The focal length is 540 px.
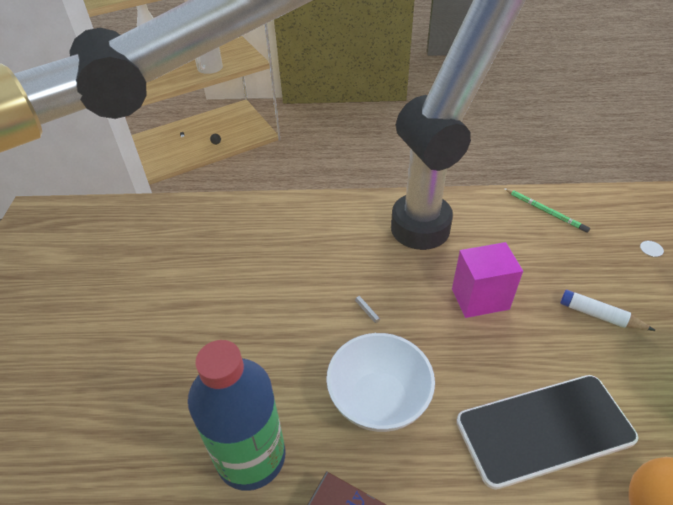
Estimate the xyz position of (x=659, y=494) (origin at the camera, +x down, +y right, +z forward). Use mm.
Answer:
(176, 235, 392)

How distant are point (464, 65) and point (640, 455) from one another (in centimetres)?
37.6

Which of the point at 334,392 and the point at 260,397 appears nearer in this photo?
the point at 260,397

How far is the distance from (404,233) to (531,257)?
0.15 meters

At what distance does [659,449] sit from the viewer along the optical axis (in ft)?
1.53

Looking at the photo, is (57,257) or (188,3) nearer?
(188,3)

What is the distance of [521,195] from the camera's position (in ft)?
2.25

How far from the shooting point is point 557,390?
49.8cm

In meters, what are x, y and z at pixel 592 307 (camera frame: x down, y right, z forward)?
(0.057, 0.264, 0.554)

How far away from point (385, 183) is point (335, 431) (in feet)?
4.61

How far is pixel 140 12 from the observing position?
165.5cm

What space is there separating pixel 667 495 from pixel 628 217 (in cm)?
37.3

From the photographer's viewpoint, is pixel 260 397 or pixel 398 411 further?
pixel 398 411

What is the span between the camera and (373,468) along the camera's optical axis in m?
0.46

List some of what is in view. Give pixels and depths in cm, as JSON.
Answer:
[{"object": "bottle", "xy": [236, 417], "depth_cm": 37.0}, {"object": "bowl", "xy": [380, 381], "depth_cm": 51.3}, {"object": "marker", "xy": [602, 310], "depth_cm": 55.1}]

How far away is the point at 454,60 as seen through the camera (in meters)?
0.50

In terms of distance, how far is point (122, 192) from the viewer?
1.66 meters

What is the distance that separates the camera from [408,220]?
24.42 inches
